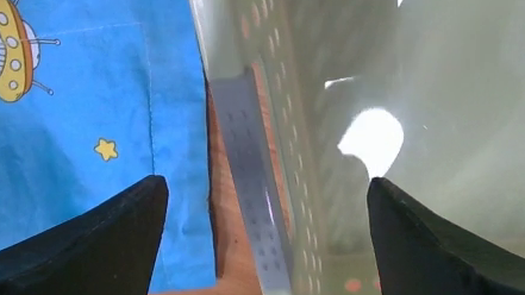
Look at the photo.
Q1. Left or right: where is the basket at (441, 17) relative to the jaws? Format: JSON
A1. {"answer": "right"}

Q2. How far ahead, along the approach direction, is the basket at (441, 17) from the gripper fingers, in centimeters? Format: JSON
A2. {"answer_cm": 8.5}

